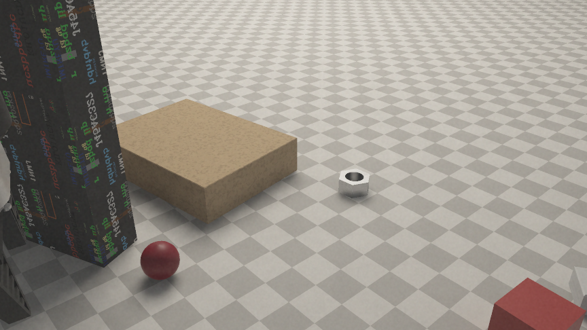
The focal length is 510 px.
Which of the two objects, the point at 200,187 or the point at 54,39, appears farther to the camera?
the point at 200,187

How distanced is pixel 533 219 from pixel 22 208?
0.60m

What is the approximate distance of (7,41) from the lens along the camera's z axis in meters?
0.45

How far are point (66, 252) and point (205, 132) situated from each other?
0.25m

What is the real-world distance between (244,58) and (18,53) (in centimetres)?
77.7

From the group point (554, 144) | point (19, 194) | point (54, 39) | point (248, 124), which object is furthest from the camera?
point (554, 144)

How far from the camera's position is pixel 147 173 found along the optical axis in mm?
666

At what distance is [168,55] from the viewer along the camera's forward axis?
1225 mm

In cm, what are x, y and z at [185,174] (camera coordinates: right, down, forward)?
(-13.2, 1.1, 62.1)

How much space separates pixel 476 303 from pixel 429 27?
110.8 cm

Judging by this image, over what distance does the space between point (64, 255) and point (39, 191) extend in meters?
0.08

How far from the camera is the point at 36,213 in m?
0.56

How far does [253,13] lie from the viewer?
160.9 centimetres

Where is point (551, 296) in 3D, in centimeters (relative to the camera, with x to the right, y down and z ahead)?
(22.0, 11.2, 43.8)

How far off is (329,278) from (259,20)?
3.788 feet

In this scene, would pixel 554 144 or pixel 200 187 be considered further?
pixel 554 144

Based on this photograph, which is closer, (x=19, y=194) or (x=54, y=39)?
(x=54, y=39)

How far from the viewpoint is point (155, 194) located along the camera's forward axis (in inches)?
26.47

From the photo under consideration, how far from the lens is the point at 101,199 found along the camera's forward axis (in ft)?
1.72

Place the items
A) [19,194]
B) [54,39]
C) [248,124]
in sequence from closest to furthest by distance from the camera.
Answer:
[54,39] → [19,194] → [248,124]

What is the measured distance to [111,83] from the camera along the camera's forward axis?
1.05m

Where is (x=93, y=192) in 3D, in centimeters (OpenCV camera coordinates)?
(-20.0, 2.7, 51.1)

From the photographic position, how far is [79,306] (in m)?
0.50
